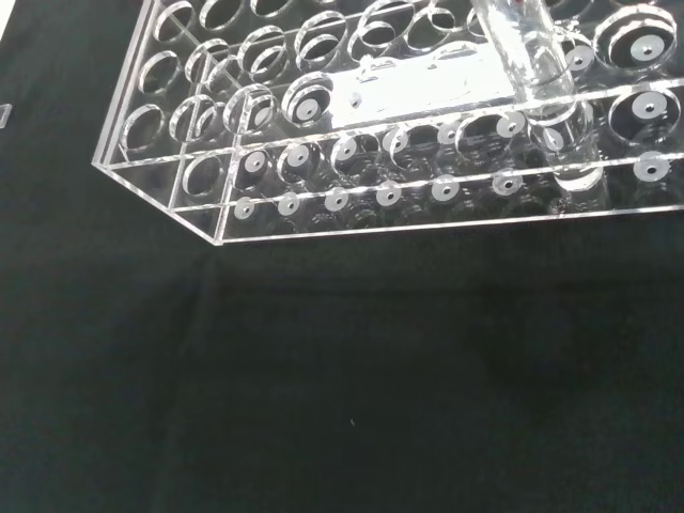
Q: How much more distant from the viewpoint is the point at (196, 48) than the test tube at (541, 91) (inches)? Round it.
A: My estimate is 3 in.
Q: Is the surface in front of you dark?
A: Yes, the surface is dark.
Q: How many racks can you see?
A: One rack
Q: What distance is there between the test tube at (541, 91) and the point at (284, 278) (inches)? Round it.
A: Close to 5 in.
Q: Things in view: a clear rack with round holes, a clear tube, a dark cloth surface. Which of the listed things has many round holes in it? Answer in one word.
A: Rack
